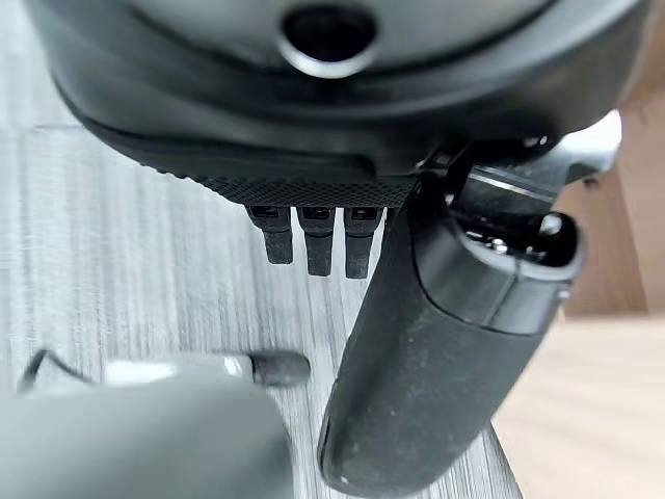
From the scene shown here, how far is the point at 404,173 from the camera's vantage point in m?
0.062

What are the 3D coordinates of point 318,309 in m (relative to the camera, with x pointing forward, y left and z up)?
(0.536, 0.049, -0.084)

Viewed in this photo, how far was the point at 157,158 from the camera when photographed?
0.062 meters

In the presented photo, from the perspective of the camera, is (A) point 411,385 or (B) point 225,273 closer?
(A) point 411,385

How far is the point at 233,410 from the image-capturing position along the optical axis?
0.083 metres

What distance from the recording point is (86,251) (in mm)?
477

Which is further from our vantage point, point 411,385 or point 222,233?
point 222,233

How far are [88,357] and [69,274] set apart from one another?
0.412ft

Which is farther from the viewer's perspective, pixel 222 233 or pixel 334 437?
pixel 222 233

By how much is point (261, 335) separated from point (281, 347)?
0.038 metres

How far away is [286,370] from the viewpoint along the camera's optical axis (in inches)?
19.45

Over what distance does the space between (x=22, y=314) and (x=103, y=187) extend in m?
0.216

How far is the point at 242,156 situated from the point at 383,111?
0.029 meters

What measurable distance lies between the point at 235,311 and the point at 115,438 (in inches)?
18.26

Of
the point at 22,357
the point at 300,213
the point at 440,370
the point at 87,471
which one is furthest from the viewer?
the point at 22,357

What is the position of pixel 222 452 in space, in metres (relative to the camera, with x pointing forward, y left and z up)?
(0.073, 0.029, -0.045)

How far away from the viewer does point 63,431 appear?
0.091m

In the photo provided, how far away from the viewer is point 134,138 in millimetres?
57

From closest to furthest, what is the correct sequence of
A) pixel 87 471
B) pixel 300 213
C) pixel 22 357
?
pixel 87 471 < pixel 300 213 < pixel 22 357

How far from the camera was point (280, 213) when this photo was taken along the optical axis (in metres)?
0.133

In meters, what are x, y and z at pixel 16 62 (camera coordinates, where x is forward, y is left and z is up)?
(0.490, 0.535, 0.319)

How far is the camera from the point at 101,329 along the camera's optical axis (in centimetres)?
46.6

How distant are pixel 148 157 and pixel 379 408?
71 millimetres
